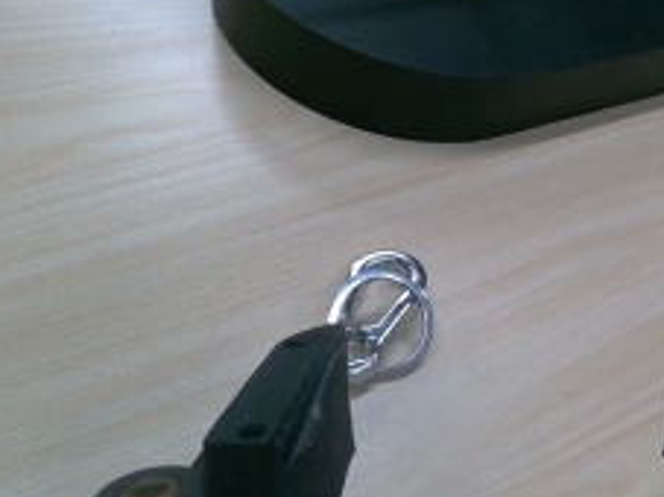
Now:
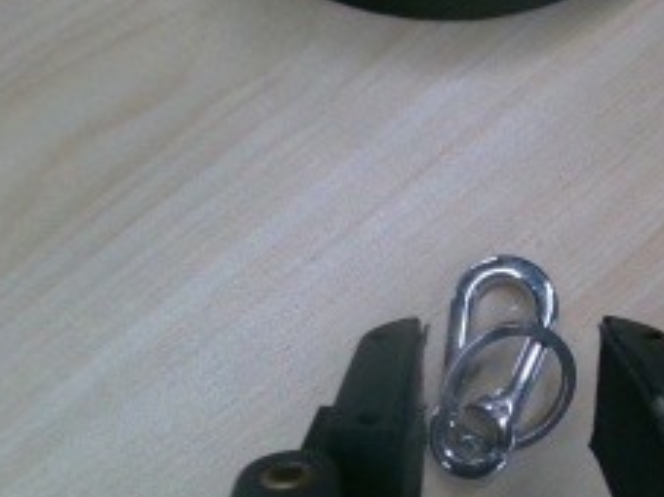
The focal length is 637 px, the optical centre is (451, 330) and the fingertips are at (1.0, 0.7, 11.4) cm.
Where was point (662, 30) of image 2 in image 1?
[522, 171]
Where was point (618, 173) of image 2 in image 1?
[482, 235]
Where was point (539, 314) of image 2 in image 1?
[415, 284]
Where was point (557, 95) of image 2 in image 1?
[447, 186]
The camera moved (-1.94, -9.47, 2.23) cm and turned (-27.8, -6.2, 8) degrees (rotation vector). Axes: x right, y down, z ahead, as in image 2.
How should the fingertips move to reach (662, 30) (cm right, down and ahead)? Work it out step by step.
Match in image 1: (522, 171)
Lens distortion: small
Corrected for the turn = (522, 171) rotated by (27.8, 6.2, -8) degrees = (570, -266)
Parallax in y = -266 − 30 = -296 px
Pixels from centre = -266 − 330 = -596 px
Depth = (focal length × move down − pixels from centre × move ahead) ÷ parallax = (637 × (-9.47) − (-596) × 2.23) ÷ (-296) = (-6032.39 − (-1329.08)) ÷ (-296) = -4703.31 ÷ (-296) = 15.9 cm
Right of the camera = (x − centre x) × depth ÷ focal length = (662 − 451) × 15.9 ÷ 637 = 5.3 cm
Down from the camera = (y − centre y) × depth ÷ focal length = (30 − 330) × 15.9 ÷ 637 = -7.5 cm
Offset = (right, down, depth) − fingertips = (5.3, -7.5, 15.9) − (1.0, 0.7, 11.4) = (4.3, -8.2, 4.5) cm
Is that point where the fingertips would close? no
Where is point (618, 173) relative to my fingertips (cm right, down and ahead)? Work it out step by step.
Match in image 1: (482, 235)
Lens distortion: small
Corrected for the turn = (482, 235) rotated by (27.8, 6.2, -8) degrees = (526, -151)
Parallax in y = -151 − 173 = -324 px
Pixels from centre = -151 − 330 = -481 px
Depth = (focal length × move down − pixels from centre × move ahead) ÷ parallax = (637 × (-9.47) − (-481) × 2.23) ÷ (-324) = (-6032.39 − (-1072.63)) ÷ (-324) = -4959.76 ÷ (-324) = 15.3 cm
Right of the camera = (x − centre x) × depth ÷ focal length = (618 − 451) × 15.3 ÷ 637 = 4.0 cm
Down from the camera = (y − centre y) × depth ÷ focal length = (173 − 330) × 15.3 ÷ 637 = -3.8 cm
Offset = (right, down, depth) − fingertips = (4.0, -3.8, 15.3) − (1.0, 0.7, 11.4) = (3.0, -4.5, 3.9) cm
Is that point where the fingertips would close? no
